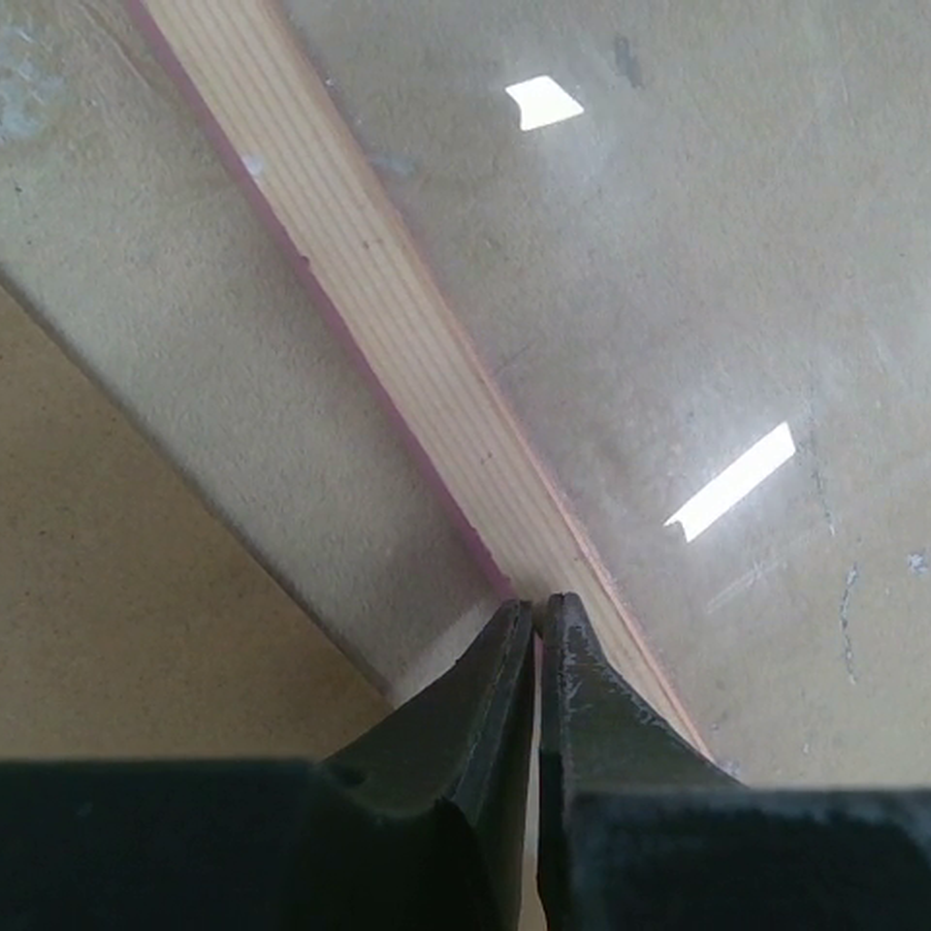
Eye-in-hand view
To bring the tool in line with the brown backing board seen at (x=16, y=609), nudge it left.
